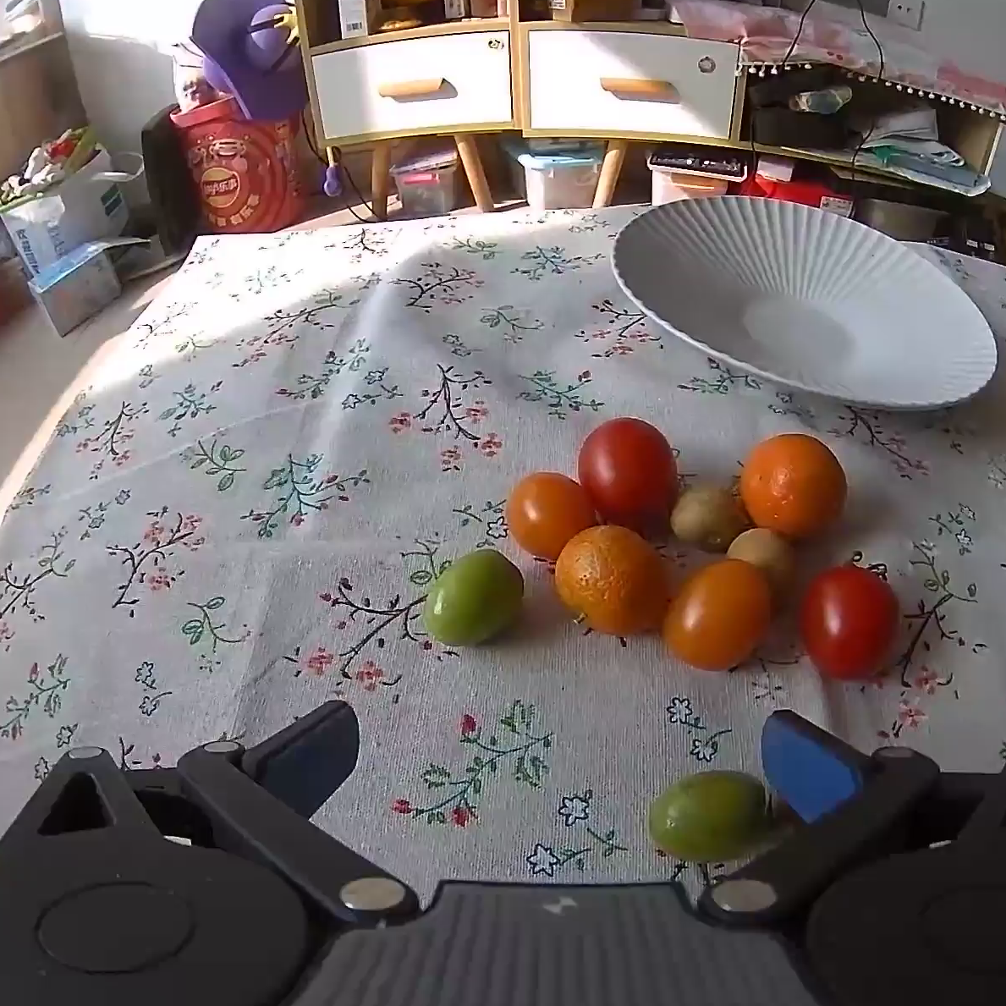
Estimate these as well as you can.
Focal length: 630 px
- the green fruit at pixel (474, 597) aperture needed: 3 centimetres.
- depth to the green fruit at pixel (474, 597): 19 centimetres.
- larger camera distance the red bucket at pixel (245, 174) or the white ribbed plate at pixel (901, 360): The red bucket.
